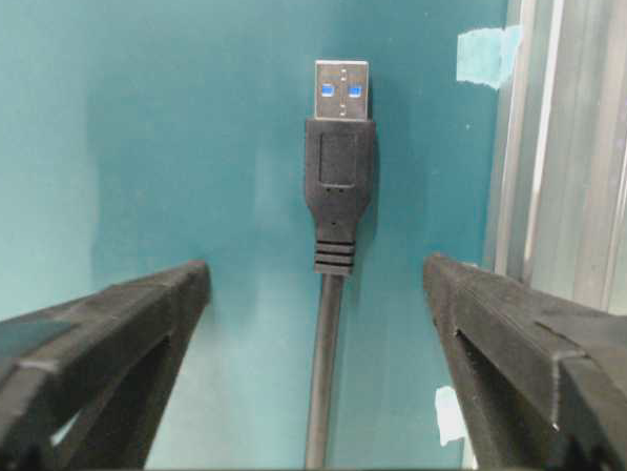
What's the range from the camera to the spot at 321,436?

~17.9 centimeters

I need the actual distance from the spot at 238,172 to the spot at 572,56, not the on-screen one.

~7.6 centimeters

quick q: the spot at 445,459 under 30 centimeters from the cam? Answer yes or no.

yes

